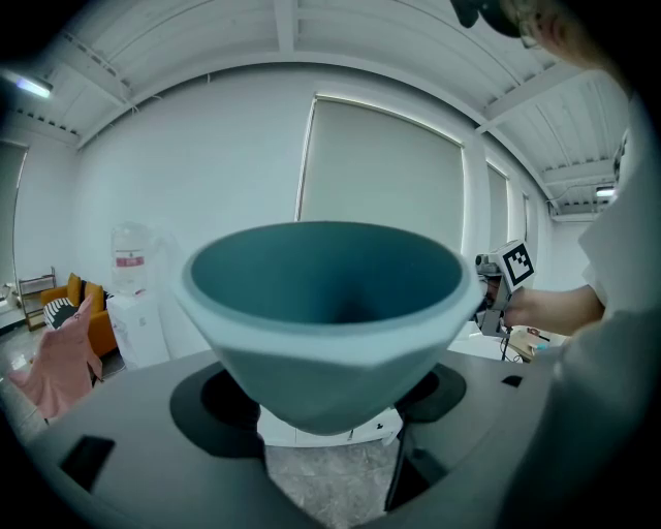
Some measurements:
Query: What's the z-distance of the point at (200, 220) from the camera? Use millimetres.
Result: 840
Query: Depth reading at the point at (301, 127)? Use millimetres.
Result: 858
Query: In terms of distance from the camera, does the point at (251, 193) exceed the point at (331, 164)?
Result: No
